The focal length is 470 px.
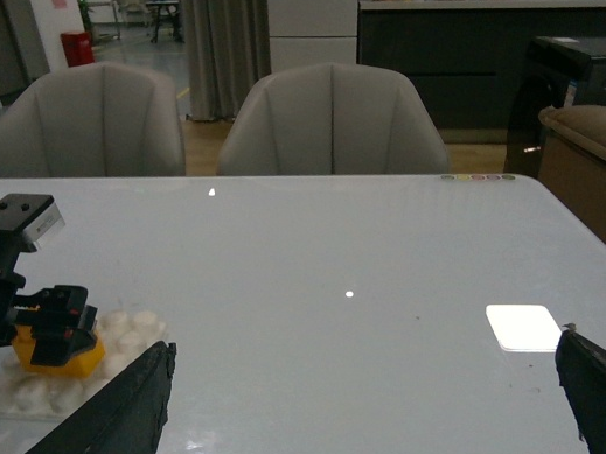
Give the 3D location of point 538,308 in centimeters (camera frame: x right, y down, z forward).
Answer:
(27.1, 9.4, 52.6)

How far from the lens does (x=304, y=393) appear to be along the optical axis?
1.379 ft

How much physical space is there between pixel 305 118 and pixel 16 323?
74.3 centimetres

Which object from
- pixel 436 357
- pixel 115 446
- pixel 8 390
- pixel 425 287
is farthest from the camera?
pixel 425 287

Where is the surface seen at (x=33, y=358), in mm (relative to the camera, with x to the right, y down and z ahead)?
(-202, 99, 344)

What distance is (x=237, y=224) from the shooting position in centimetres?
72.7

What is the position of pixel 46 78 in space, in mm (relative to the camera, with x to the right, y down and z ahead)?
(-553, -319, 1009)

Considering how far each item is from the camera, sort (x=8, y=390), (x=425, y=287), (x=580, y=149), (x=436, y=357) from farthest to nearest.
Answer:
1. (x=580, y=149)
2. (x=425, y=287)
3. (x=436, y=357)
4. (x=8, y=390)

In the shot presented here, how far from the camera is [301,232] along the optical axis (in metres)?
0.699

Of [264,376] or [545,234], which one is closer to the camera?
[264,376]

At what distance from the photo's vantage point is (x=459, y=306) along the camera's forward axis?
1.746 ft

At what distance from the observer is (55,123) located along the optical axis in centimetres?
100.9

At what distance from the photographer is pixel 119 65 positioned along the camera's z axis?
101.7cm

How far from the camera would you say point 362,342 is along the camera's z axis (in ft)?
1.576

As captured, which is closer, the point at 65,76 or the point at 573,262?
the point at 573,262

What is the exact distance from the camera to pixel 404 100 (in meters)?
0.953

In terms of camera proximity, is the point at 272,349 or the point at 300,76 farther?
the point at 300,76

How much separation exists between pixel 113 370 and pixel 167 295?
152 millimetres

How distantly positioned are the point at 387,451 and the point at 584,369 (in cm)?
31.9

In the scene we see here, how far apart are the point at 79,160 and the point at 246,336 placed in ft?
2.410

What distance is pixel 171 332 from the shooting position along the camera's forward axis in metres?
0.497

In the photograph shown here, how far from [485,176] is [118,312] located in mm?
685

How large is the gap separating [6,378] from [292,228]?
415 millimetres
